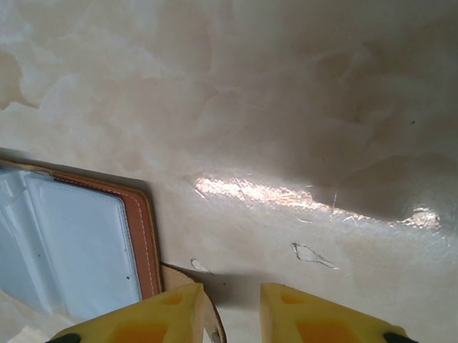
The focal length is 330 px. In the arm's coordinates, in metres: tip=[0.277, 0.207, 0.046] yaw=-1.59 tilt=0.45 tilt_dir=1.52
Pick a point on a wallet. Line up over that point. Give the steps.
Wallet: at (61, 239)
Where the gripper would land: (275, 229)
Offset right in the image ≈ -0.111 m
Offset up in the image ≈ -0.031 m
Image right, in the arm's axes = (cos(yaw), sin(yaw)) = (cos(-1.59), sin(-1.59)) = (-0.019, -1.000)
Image up, in the arm's axes = (-sin(yaw), cos(yaw)) = (1.000, -0.019)
Move = offset right × image right + offset up × image up = -0.111 × (-0.019, -1.000) + (-0.031) × (1.000, -0.019) = (-0.029, 0.112) m
Target = tip + move = (0.277, 0.207) + (-0.029, 0.112) = (0.248, 0.319) m
Distance to move = √((-0.029)² + 0.112²) = 0.116 m
Lined up to begin with (within 0.02 m)? 0.116 ≥ 0.02, so no
